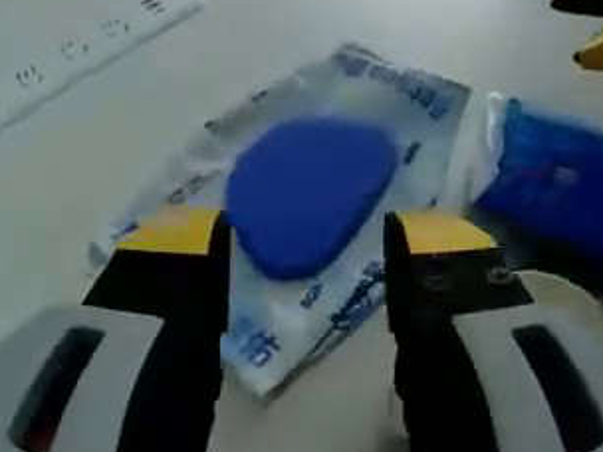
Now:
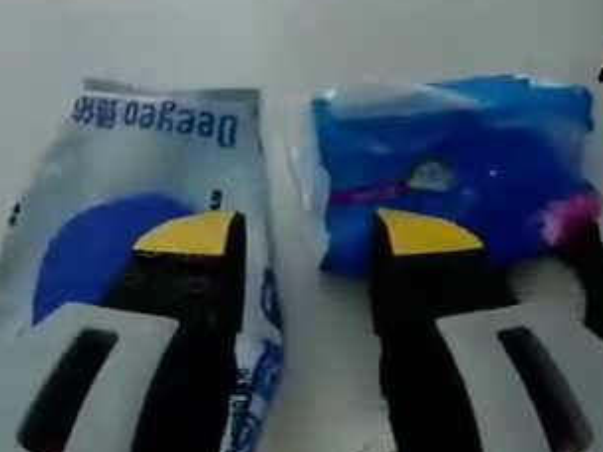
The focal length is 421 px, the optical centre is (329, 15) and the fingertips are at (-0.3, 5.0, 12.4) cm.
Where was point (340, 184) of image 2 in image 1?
[507, 157]
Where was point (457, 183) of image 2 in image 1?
[580, 191]
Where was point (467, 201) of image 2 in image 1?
[584, 204]
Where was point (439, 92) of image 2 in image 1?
[591, 123]
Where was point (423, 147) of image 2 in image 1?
[569, 154]
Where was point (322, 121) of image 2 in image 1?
[512, 112]
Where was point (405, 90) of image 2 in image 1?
[570, 115]
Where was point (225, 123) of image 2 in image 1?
[440, 103]
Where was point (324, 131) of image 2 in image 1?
[511, 118]
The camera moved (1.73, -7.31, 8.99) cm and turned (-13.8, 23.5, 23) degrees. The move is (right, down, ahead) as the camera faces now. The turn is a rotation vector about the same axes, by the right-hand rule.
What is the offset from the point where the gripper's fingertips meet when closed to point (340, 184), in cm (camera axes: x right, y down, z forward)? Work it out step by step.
Match in image 1: (507, 157)
Lens distortion: large, but it mostly cancels out here
Corrected for the turn = (507, 157) rotated by (13.8, -23.5, -23) degrees = (342, 6)
Disparity in y = 6 − 184 = -178 px
Pixels from centre = 6 − 15 = -9 px
Depth = (focal length × move down − pixels from centre × move ahead) / disparity = (421 × (-7.31) − (-9) × 8.99) / (-178) = (-3077.51 − (-80.91)) / (-178) = -2996.6 / (-178) = 16.8 cm
Right of the camera ≈ 0.5 cm
Down from the camera ≈ 7.2 cm
Offset = (right, down, depth) − fingertips = (0.5, 7.2, 16.8) − (-0.3, 5.0, 12.4) = (0.8, 2.2, 4.4) cm
Is that point where the fingertips would close? no
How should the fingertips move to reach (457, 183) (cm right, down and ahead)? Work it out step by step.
Match in image 1: (580, 191)
Lens distortion: large, but it mostly cancels out here
Corrected for the turn = (580, 191) rotated by (13.8, -23.5, -23) degrees = (401, 6)
Disparity in y = 6 − 183 = -177 px
Pixels from centre = 6 − 15 = -9 px
Depth = (focal length × move down − pixels from centre × move ahead) / disparity = (421 × (-7.31) − (-9) × 8.99) / (-177) = (-3077.51 − (-80.91)) / (-177) = -2996.6 / (-177) = 16.9 cm
Right of the camera ≈ 5.6 cm
Down from the camera ≈ 7.4 cm
Offset = (right, down, depth) − fingertips = (5.6, 7.4, 16.9) − (-0.3, 5.0, 12.4) = (5.9, 2.4, 4.5) cm
Is that point where the fingertips would close? no
